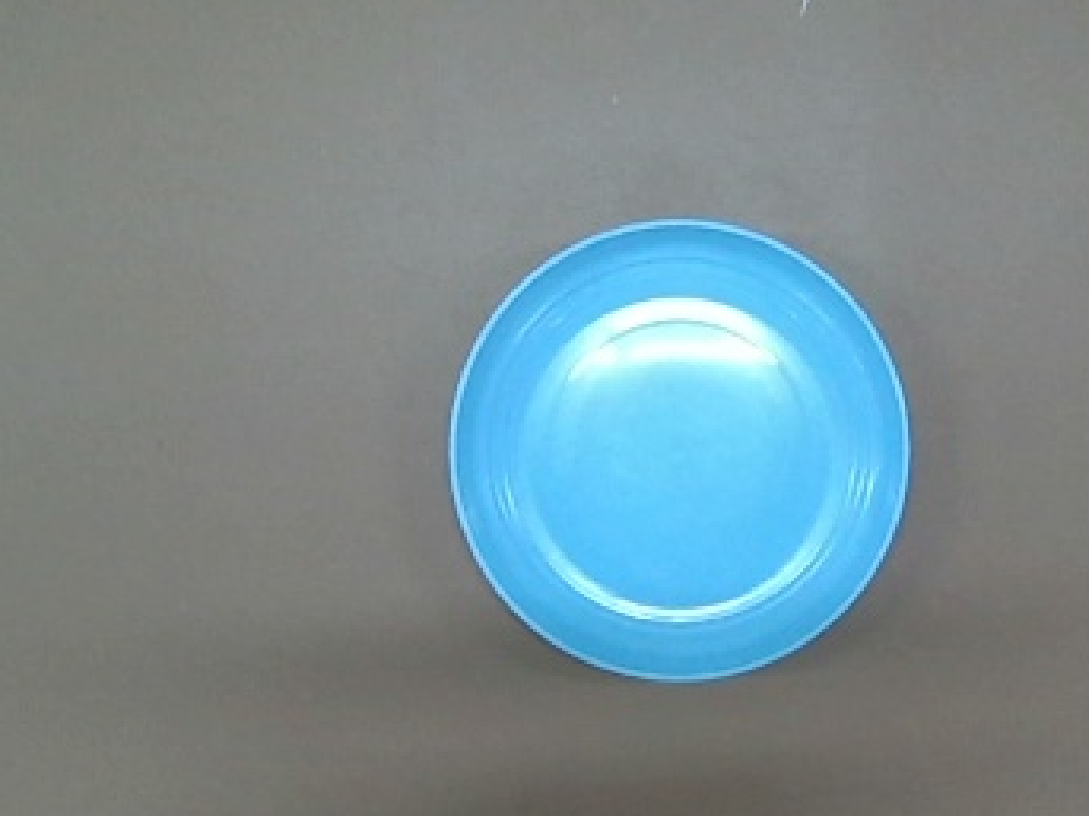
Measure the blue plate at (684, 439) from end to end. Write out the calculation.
Physical size ≈ 19.7 cm
Opposite edges: (681, 223), (681, 681)
Size in the image = 681 - 223 = 458 px
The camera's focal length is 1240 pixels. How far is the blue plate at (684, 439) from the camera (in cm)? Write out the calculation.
Distance = focal length × physical size / size in the image = 1240 × 19.7 / 458 = 53.3 cm
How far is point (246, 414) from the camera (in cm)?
54.5
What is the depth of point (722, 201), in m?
0.535
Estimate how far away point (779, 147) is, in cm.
53.1
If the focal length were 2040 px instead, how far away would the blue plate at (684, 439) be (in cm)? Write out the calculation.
Distance = focal length × physical size / size in the image = 2040 × 19.7 / 458 = 87.7 cm
